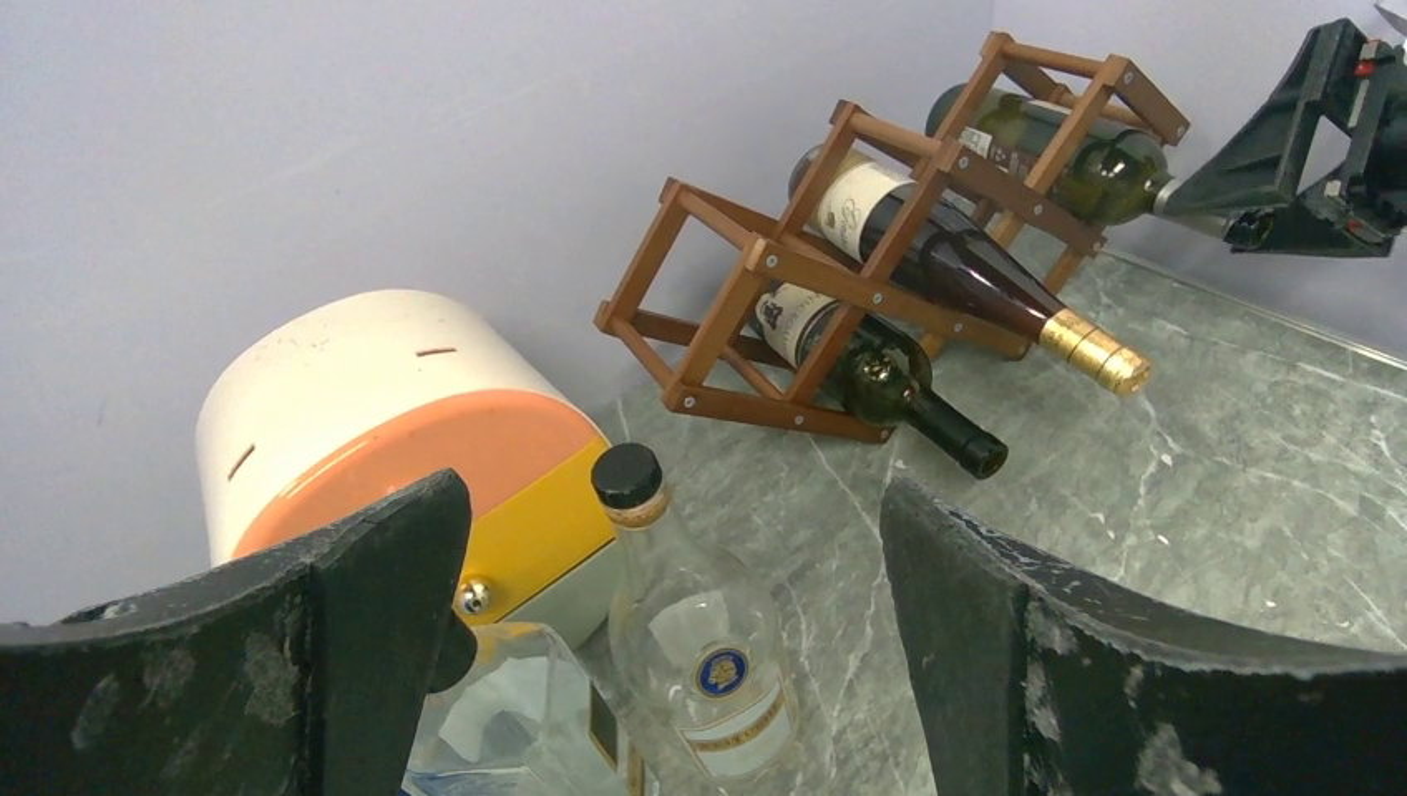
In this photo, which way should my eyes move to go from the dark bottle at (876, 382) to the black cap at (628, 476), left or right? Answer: Left.
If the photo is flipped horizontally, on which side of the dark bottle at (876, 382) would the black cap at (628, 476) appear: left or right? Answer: Right.
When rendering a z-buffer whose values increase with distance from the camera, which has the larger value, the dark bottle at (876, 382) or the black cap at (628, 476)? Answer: The dark bottle.
